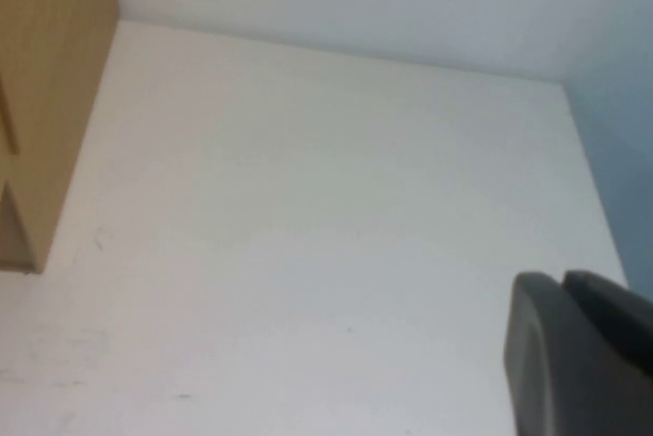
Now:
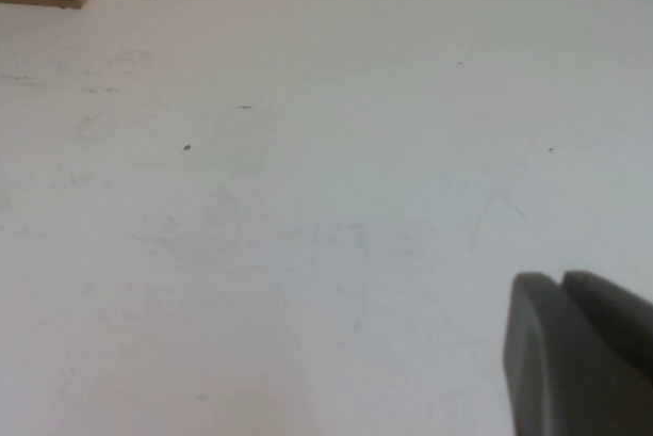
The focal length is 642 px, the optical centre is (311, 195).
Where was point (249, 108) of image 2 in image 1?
[188, 397]
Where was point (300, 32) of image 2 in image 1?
[226, 294]
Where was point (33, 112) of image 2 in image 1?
[19, 416]
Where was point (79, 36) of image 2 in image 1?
[44, 312]
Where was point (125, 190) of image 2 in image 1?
out of view
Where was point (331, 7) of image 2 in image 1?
[251, 259]
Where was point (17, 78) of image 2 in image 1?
[0, 373]
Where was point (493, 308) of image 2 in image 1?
out of view
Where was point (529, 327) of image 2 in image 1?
on the gripper
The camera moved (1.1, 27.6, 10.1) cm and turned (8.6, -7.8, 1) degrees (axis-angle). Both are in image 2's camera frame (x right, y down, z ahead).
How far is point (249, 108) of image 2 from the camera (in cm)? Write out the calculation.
Match in image 1: (188, 397)
Lens distortion: small
With the camera's turn undone = (188, 397) rotated by (-8.6, 7.8, -1) degrees = (277, 506)
Disparity in y = 506 − 108 = 398 px
Pixels from centre = 506 − 195 = 311 px
Depth = (focal length × move down − pixels from centre × move ahead) ÷ disparity = (642 × 27.6 − 311 × 10.1) ÷ 398 = (17719.2 − 3141.1) ÷ 398 = 14578.1 ÷ 398 = 36.6 cm
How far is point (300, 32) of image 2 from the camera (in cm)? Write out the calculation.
Match in image 1: (226, 294)
Lens distortion: small
With the camera's turn undone = (226, 294) rotated by (-8.6, 7.8, -1) degrees = (315, 395)
Disparity in y = 395 − 32 = 363 px
Pixels from centre = 395 − 195 = 200 px
Depth = (focal length × move down − pixels from centre × move ahead) ÷ disparity = (642 × 27.6 − 200 × 10.1) ÷ 363 = (17719.2 − 2020) ÷ 363 = 15699.2 ÷ 363 = 43.2 cm
